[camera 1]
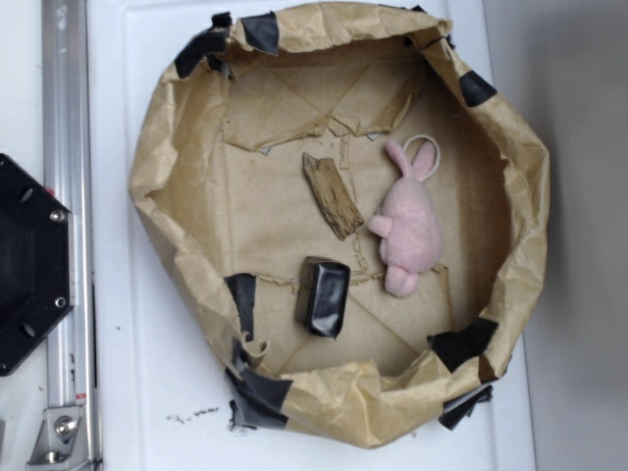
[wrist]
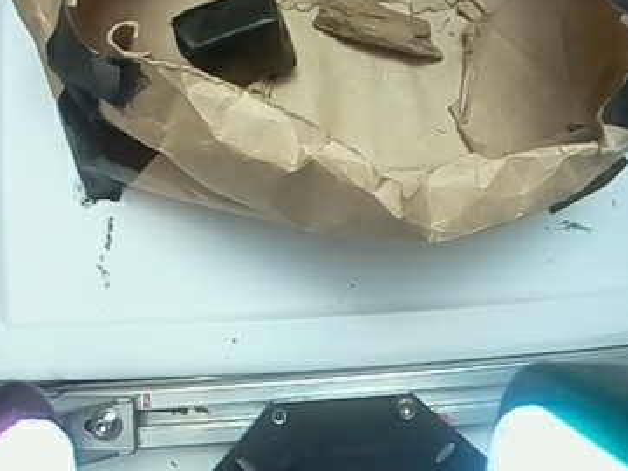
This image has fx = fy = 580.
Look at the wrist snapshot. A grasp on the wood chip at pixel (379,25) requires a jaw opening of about 2.5 cm.
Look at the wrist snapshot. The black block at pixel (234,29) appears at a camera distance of 25.5 cm.
